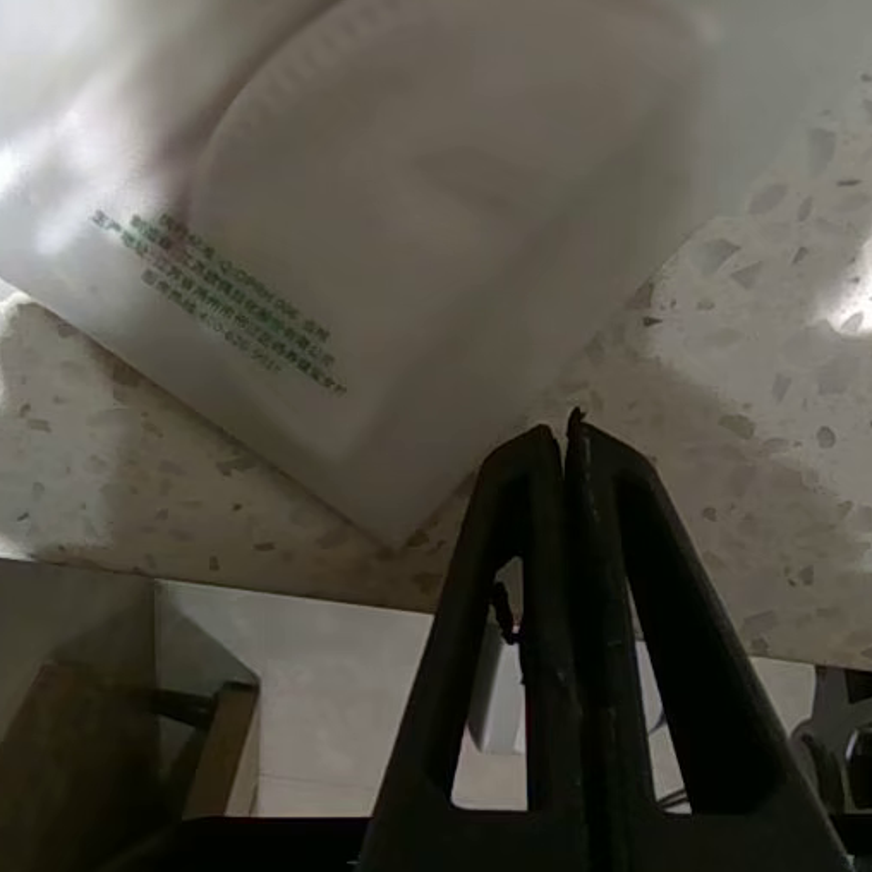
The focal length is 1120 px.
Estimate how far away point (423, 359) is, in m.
0.122
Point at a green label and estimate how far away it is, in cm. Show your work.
Pixel: (191, 273)
Opposite edges: (116, 218), (344, 386)
Span in the image = sqrt((344 - 116)**2 + (386 - 218)**2) = 283 px
Actual span ~ 2.9 cm
Depth = focal length * actual span / span in the image = 1120 * 2.9 / 283 = 11.5 cm
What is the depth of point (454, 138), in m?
0.110
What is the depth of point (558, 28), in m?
0.104
